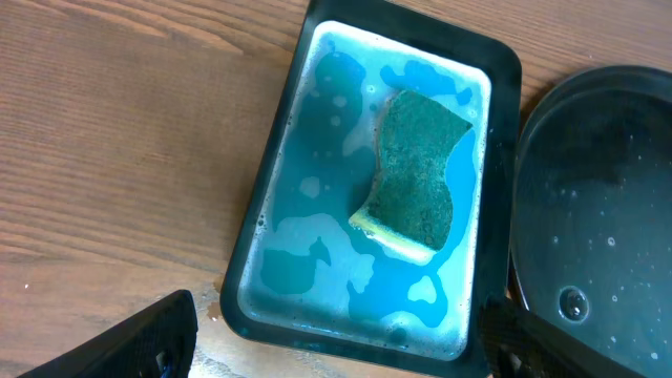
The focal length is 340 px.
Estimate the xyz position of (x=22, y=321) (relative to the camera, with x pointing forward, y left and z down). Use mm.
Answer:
(209, 196, 82)

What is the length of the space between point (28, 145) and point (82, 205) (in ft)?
0.19

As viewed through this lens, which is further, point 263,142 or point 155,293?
point 263,142

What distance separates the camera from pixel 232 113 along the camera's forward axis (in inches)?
10.60

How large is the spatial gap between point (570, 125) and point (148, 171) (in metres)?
0.38

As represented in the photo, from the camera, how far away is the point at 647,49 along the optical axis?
385 millimetres

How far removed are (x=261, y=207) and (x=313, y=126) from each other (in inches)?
3.02

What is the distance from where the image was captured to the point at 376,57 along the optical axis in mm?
300

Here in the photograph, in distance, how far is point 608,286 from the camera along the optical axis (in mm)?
294

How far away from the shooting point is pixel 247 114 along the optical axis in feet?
0.89

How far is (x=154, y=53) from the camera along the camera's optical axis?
10.60 inches

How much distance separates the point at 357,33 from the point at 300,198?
0.15m

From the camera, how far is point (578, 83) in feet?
1.08

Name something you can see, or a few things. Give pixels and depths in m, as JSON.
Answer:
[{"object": "basin", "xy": [341, 352], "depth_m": 0.221}]

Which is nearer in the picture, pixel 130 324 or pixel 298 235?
pixel 130 324

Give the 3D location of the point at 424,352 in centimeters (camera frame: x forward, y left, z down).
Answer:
(24.6, -6.2, 11.8)

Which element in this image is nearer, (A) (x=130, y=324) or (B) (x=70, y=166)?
(A) (x=130, y=324)

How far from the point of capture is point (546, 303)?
0.28 meters
